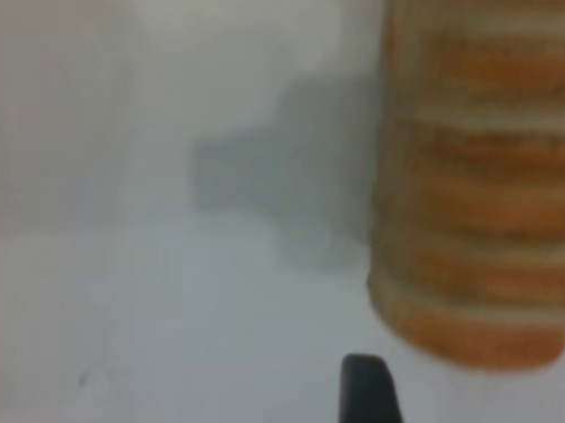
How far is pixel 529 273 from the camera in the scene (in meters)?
0.162

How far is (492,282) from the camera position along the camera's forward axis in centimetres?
16.2

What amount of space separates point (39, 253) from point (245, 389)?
7.9 cm

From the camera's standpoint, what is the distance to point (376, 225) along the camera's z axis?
182 mm

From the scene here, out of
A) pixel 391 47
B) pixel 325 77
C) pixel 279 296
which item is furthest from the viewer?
pixel 279 296

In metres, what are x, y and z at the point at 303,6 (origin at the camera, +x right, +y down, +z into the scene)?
(0.005, -0.052, 0.176)

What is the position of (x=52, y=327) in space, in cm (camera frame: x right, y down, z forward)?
(-7.1, 3.6, 20.8)

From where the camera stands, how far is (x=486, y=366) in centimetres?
17.2

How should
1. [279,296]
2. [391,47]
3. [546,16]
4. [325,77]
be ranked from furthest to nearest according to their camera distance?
[279,296]
[325,77]
[391,47]
[546,16]

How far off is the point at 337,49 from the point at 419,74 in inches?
1.27

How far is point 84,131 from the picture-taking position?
185mm

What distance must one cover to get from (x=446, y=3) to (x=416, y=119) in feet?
0.084

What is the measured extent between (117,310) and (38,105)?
0.216 feet

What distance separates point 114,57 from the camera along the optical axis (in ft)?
0.584

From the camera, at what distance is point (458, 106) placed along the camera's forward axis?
152mm

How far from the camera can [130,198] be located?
193 millimetres

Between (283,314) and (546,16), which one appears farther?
(283,314)

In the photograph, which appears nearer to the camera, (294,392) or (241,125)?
(241,125)

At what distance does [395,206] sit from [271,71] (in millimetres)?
49

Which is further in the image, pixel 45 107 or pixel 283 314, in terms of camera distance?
pixel 283 314

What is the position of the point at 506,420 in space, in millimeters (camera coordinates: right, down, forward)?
(75, 70, 232)

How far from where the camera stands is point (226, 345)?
0.214 meters
